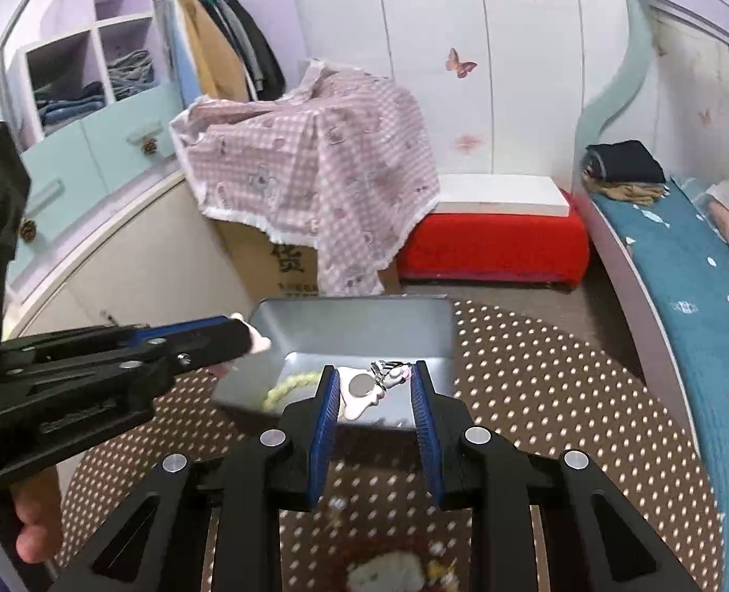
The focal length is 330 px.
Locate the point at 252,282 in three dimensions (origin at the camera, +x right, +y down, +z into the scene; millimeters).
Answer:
(-379, -45, 1064)

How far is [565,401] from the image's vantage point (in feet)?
0.640

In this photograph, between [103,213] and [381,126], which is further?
[381,126]

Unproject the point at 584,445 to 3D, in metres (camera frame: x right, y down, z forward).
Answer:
(0.148, 0.101, 0.166)

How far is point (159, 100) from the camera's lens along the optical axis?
0.715 metres

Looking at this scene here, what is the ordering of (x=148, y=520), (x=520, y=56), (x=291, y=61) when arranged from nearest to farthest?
(x=148, y=520)
(x=520, y=56)
(x=291, y=61)

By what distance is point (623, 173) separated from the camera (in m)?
0.852

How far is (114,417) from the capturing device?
67 millimetres

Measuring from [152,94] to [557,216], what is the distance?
1.422 meters

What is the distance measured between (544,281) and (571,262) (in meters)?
0.140

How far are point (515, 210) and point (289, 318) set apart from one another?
107.4cm

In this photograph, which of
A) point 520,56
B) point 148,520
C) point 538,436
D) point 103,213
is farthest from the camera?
point 520,56

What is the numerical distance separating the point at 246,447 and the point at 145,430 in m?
0.261

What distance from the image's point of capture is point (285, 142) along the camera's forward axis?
653mm

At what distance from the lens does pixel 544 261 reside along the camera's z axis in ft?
3.679

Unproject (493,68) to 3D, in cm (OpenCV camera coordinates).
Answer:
(50.5, -90.7, 98.8)

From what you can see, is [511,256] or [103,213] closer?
[103,213]

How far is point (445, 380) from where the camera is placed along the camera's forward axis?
9.18 inches

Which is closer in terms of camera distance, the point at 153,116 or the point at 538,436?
the point at 538,436

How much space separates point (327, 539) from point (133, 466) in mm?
192

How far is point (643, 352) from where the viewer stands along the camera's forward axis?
0.609 m

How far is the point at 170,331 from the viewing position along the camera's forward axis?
12.1cm

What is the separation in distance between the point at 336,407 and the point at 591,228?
130.5 centimetres
